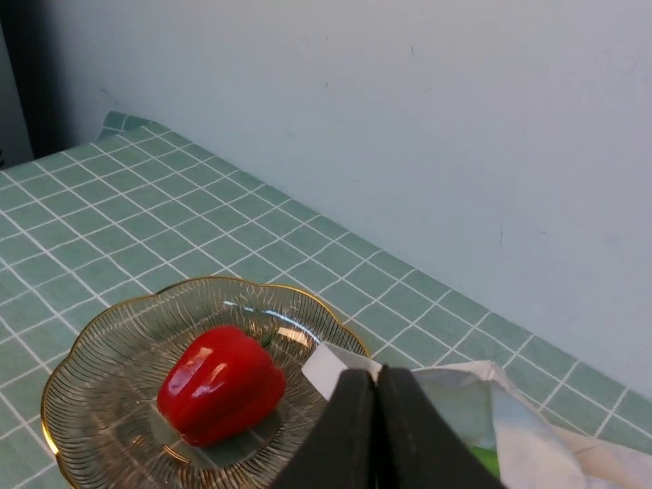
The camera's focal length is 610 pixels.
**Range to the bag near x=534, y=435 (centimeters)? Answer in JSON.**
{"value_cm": 38.7}

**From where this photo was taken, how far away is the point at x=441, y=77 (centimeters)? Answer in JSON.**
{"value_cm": 51.5}

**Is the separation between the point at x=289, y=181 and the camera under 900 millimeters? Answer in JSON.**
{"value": true}

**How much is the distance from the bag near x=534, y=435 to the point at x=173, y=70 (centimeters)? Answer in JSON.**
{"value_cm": 57.3}

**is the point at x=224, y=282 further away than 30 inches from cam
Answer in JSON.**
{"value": false}

